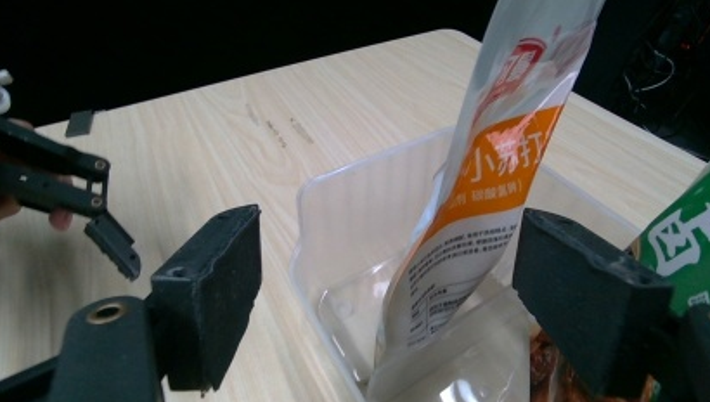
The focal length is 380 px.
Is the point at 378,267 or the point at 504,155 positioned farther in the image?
the point at 378,267

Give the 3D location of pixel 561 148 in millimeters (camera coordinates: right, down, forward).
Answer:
(204, -52, 372)

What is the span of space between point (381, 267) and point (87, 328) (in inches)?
8.83

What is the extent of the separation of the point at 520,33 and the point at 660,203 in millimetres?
291

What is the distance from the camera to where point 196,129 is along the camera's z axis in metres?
0.388

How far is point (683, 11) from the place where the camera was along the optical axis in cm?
128.6

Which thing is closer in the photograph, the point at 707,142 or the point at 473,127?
the point at 473,127

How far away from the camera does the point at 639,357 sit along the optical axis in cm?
6.8

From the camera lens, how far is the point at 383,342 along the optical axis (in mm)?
161

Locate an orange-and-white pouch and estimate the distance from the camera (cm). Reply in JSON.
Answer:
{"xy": [490, 193], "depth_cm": 15.4}

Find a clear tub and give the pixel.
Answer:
(348, 201)

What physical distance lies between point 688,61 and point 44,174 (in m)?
1.811

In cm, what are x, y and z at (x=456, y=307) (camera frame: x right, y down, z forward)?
(4.6, 4.9, 17.2)

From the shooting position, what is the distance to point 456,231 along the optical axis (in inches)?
6.17

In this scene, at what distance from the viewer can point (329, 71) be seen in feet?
1.553

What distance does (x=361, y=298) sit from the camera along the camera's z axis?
25.3 centimetres

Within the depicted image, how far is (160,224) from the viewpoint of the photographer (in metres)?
0.299

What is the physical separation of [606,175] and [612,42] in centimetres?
105.2

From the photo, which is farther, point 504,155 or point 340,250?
point 340,250
